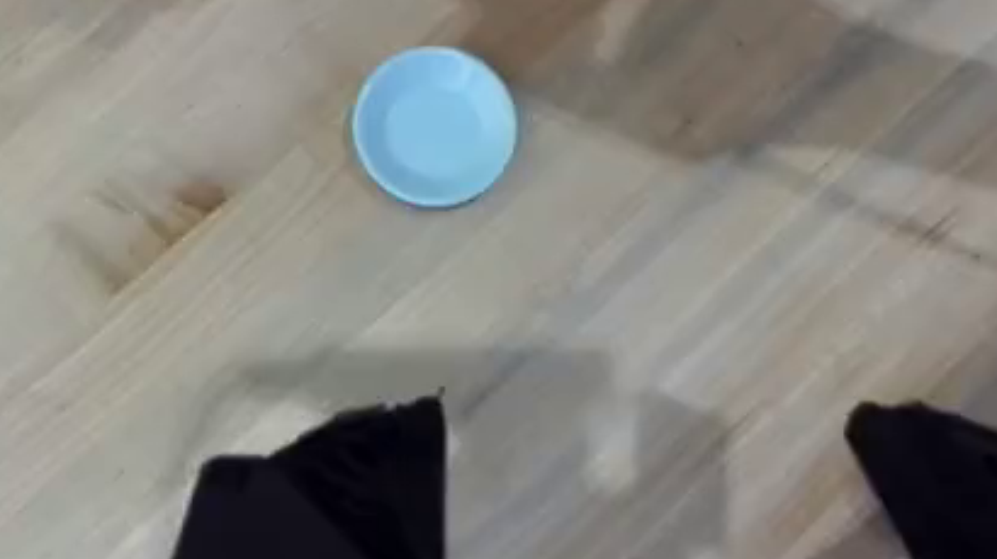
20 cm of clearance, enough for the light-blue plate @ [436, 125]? yes
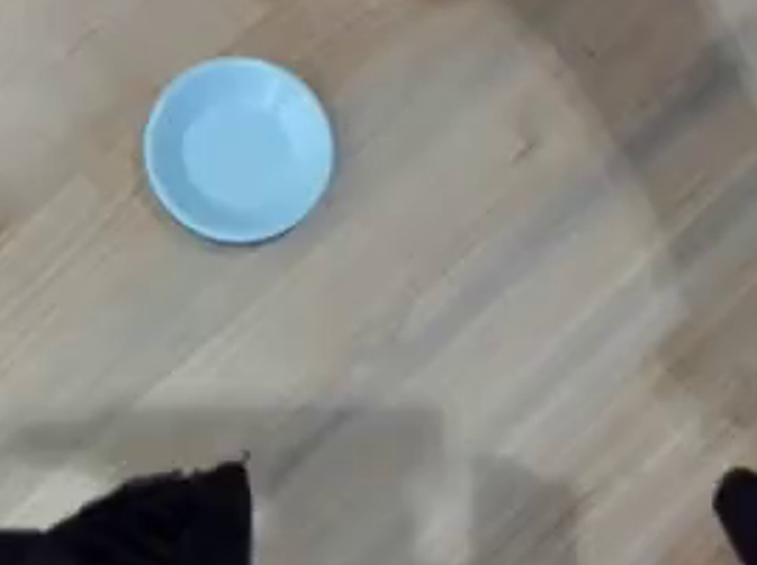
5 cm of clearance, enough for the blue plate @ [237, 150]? no
